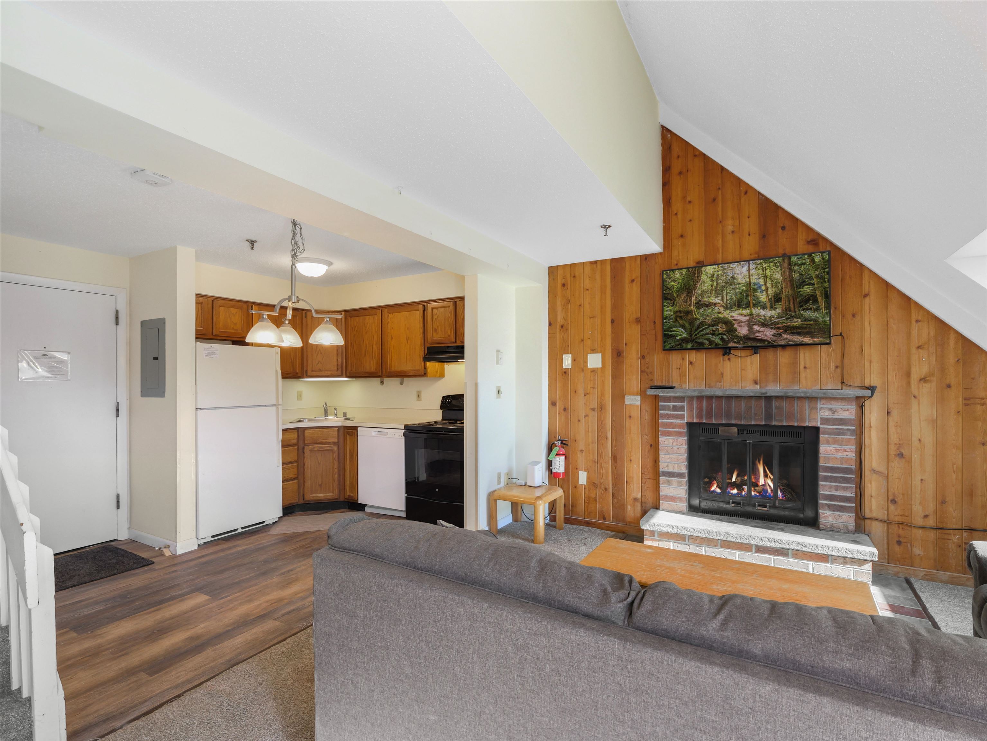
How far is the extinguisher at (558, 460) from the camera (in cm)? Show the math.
Endpoints: (559, 438), (557, 478)
Actual size ≈ 37.3 cm
Apparent size = √((559 − 557)² + (478 − 438)²) = 40 px
Focal length ≈ 460 px
Depth = focal length × actual size / apparent size = 460 × 37.3 / 40 = 428.9 cm
